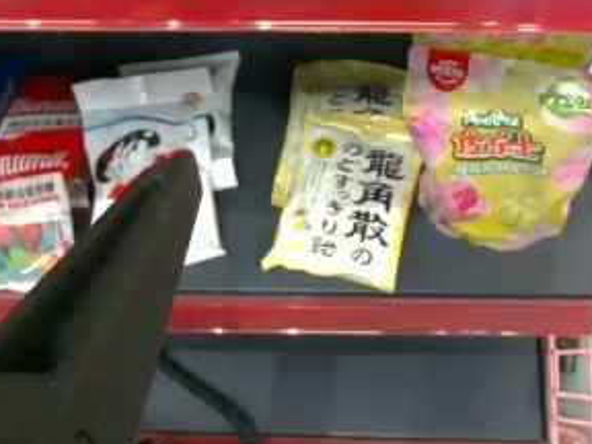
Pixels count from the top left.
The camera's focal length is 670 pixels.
> Would pixel x=521, y=403 be more than 1.9m from the camera in this shot? Answer yes or no.
no
> Under 0.2m from the camera, pixel x=99, y=11? Answer yes or no.
no
> Pixel x=257, y=321 — depth? I need it in meters.
0.70
> Need depth of pixel x=38, y=157 from the camera. I need it in meters.
0.74
